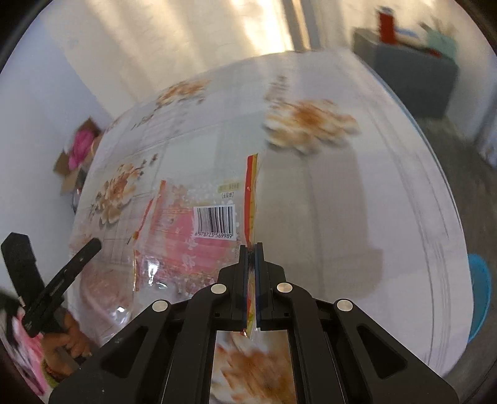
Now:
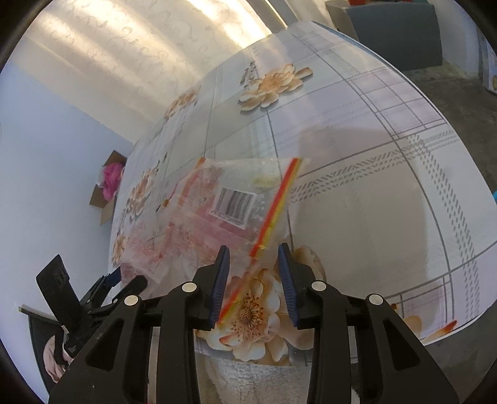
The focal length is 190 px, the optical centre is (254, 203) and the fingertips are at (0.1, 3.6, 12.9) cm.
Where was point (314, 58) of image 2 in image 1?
[357, 105]
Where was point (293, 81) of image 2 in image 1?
[334, 128]
